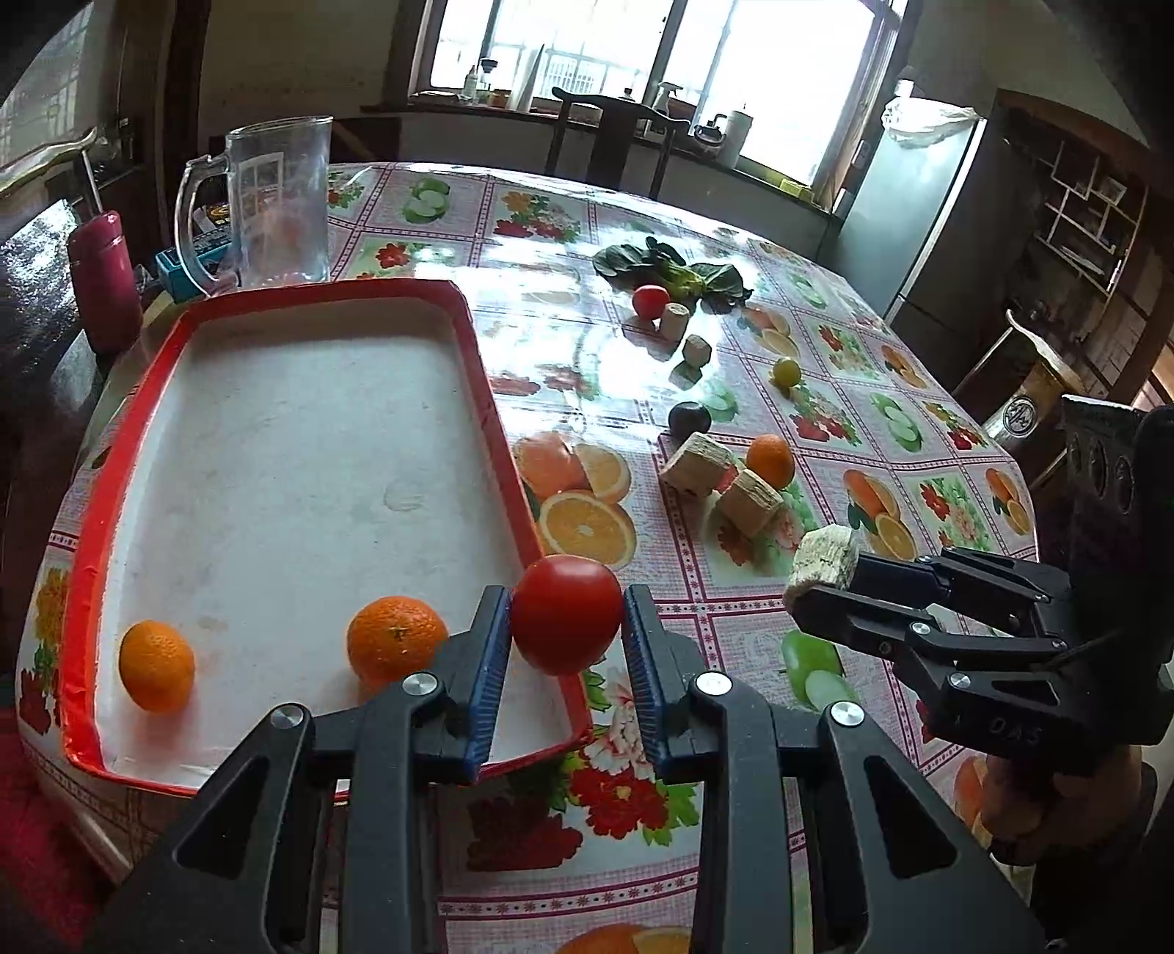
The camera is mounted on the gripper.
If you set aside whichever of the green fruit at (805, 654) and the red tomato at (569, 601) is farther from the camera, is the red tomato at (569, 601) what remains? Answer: Yes.
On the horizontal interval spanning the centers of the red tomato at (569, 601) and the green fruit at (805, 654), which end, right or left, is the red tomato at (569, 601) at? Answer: Left.
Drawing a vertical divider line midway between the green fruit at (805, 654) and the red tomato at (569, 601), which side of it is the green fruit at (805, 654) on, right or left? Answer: Right.
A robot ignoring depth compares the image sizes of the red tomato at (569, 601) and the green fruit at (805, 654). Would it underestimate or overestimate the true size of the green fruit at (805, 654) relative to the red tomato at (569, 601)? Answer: Underestimate.
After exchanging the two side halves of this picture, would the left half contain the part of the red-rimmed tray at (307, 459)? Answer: No.
